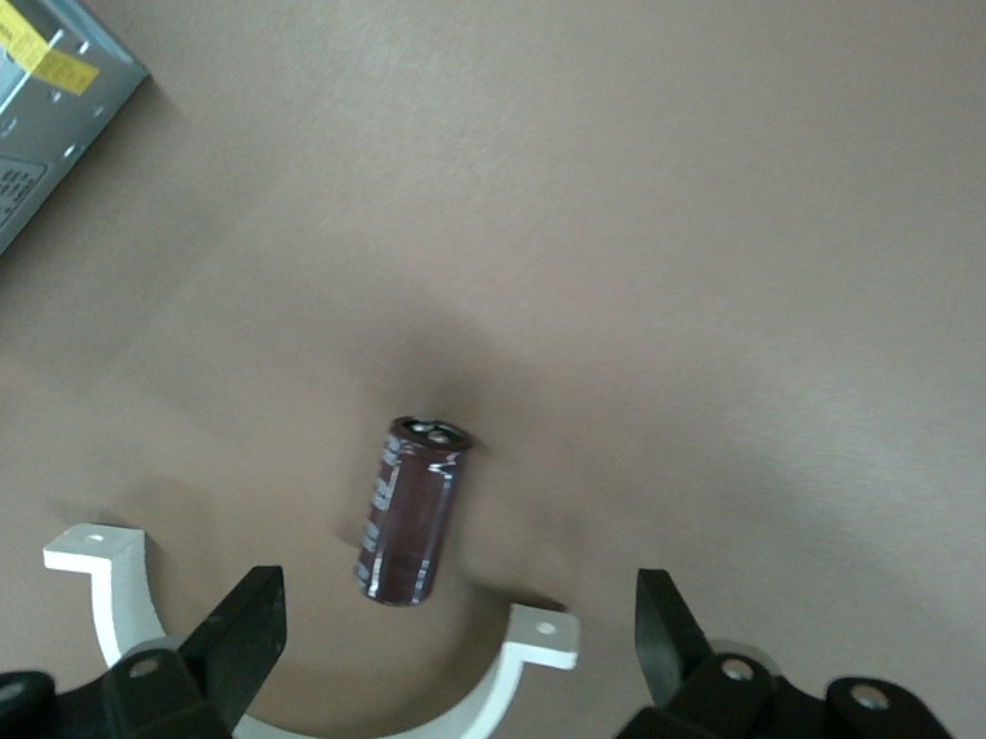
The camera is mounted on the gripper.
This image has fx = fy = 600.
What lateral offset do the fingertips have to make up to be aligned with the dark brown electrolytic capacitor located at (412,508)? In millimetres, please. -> 19 millimeters left.
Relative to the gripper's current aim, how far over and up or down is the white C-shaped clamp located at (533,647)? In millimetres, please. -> 23 millimeters right, then 38 millimeters down.
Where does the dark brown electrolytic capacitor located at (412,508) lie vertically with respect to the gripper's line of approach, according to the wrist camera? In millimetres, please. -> 14 millimeters up.
